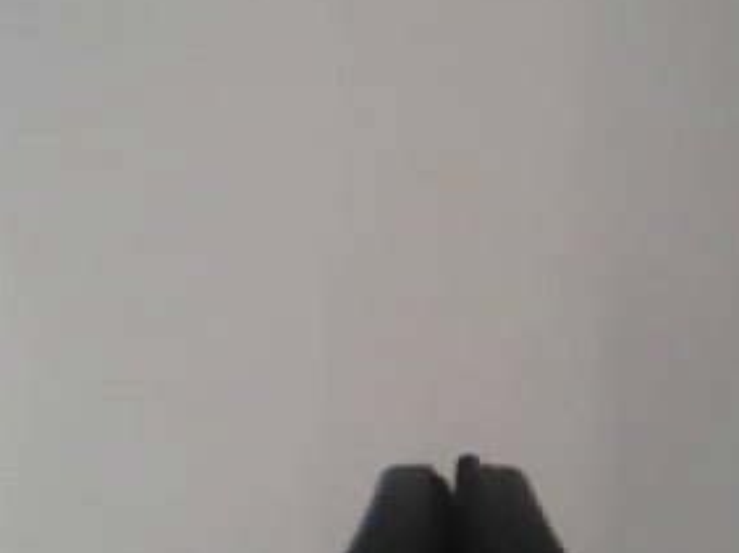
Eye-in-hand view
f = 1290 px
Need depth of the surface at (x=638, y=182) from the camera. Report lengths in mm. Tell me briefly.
Looking through the camera, the surface at (x=638, y=182) is about 305 mm away.
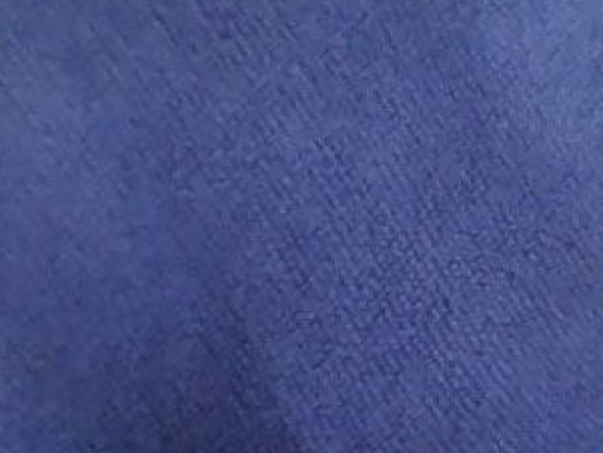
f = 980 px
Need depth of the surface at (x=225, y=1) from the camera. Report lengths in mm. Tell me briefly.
Looking through the camera, the surface at (x=225, y=1) is about 121 mm away.
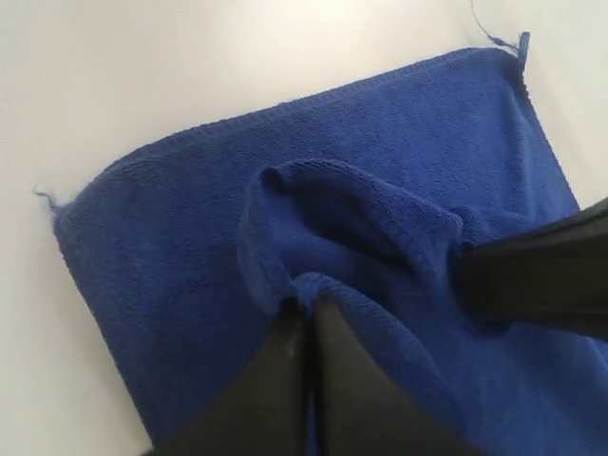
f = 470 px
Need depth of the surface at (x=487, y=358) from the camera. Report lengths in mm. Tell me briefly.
Looking through the camera, the surface at (x=487, y=358) is about 236 mm away.
